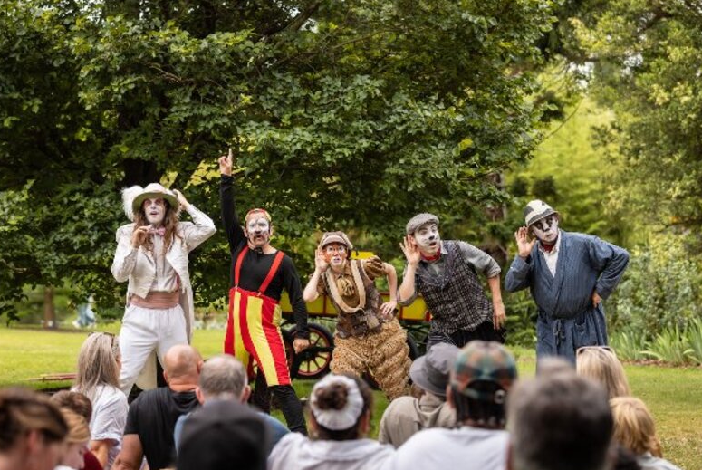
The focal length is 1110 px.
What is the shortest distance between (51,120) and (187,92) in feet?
5.98

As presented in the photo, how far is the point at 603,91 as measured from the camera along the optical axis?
20872mm

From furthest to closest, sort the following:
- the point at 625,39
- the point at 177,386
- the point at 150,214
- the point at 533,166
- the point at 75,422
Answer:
1. the point at 533,166
2. the point at 625,39
3. the point at 150,214
4. the point at 177,386
5. the point at 75,422

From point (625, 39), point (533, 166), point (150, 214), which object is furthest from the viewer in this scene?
point (533, 166)

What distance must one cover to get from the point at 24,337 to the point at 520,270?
24.7 meters

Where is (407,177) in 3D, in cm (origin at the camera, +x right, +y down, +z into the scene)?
(53, -54, 1043)

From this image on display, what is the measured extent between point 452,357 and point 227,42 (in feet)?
21.2

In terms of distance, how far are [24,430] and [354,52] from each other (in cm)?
875

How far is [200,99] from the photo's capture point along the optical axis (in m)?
10.8

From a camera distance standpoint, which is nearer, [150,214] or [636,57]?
[150,214]

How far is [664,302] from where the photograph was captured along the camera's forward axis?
2151 centimetres

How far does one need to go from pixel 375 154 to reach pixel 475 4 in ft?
6.17

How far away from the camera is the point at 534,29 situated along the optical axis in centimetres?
1134

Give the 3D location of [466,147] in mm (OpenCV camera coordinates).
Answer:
(1164, -882, 11157)

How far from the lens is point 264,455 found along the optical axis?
3270 millimetres

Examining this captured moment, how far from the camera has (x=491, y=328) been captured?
26.1 ft

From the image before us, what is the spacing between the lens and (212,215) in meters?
11.2

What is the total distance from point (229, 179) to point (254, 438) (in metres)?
5.38

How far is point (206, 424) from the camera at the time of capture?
3.21m

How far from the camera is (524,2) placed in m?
11.1

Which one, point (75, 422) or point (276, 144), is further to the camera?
point (276, 144)

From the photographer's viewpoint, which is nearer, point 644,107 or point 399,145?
point 399,145

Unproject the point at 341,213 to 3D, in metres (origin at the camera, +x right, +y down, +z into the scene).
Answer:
(-0.09, -0.22, 11.49)
